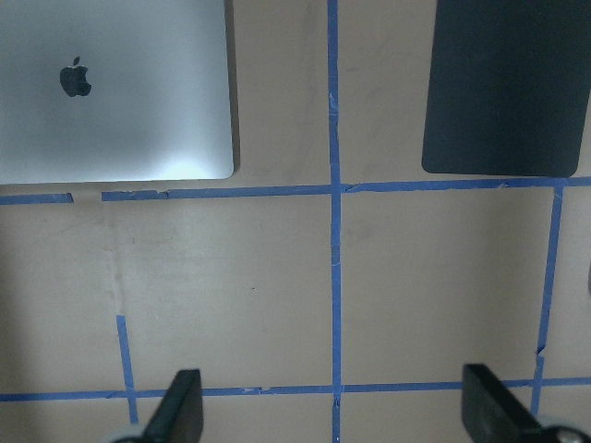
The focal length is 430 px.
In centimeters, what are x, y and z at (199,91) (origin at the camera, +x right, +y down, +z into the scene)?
(-10.2, -12.6, 42.5)

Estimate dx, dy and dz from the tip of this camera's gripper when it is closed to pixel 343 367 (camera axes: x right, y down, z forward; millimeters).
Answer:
(40, 116, 344)

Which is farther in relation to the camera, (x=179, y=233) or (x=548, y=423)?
(x=548, y=423)

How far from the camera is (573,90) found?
43.0cm

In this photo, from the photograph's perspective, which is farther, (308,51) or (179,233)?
(179,233)

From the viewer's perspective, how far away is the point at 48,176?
1.459ft

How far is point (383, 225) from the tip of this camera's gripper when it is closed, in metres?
0.320

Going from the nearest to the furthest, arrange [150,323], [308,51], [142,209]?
[308,51] → [142,209] → [150,323]

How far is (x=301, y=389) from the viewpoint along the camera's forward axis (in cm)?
51.0

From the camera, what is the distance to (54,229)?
0.466m

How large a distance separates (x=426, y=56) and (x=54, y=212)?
0.423 m

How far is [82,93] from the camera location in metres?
0.426

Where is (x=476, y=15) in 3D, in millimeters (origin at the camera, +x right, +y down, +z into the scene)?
(171, -198, 415)

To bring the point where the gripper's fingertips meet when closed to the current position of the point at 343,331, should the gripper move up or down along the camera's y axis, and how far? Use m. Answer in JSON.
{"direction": "down", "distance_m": 0.071}

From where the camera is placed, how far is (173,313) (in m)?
0.488

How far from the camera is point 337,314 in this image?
1.602 ft

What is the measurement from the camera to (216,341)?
496mm

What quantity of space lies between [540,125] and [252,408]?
453 millimetres

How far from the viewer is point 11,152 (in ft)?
1.442

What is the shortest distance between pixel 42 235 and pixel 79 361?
155 mm

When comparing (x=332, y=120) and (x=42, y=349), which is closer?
(x=332, y=120)

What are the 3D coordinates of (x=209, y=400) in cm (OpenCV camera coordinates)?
(-11.1, 21.9, 51.4)

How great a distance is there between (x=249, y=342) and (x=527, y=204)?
1.133 ft

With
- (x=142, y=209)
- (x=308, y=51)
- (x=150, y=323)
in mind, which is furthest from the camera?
(x=150, y=323)

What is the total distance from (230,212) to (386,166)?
0.570ft

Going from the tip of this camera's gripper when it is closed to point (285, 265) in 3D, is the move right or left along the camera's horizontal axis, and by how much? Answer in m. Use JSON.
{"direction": "left", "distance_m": 0.028}

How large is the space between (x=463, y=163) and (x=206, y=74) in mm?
278
